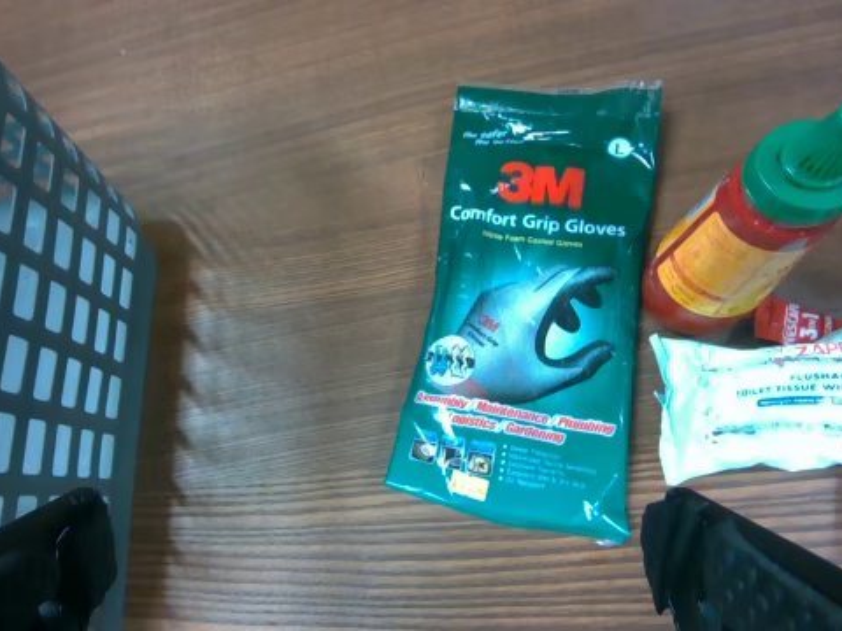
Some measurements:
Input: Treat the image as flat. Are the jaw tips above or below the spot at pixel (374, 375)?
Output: Below
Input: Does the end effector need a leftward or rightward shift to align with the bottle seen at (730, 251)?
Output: Right
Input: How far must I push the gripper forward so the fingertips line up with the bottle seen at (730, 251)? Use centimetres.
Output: 17.4 centimetres
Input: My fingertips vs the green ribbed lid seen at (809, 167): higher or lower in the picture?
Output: Lower
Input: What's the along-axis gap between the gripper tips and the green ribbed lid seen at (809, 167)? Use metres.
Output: 0.143 metres
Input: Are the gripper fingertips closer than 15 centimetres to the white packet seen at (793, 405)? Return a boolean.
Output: False
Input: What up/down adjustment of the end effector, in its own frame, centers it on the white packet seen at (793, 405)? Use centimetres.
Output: Down: 10.0 centimetres
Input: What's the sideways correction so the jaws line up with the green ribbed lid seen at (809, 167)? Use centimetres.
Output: Right: 15.8 centimetres
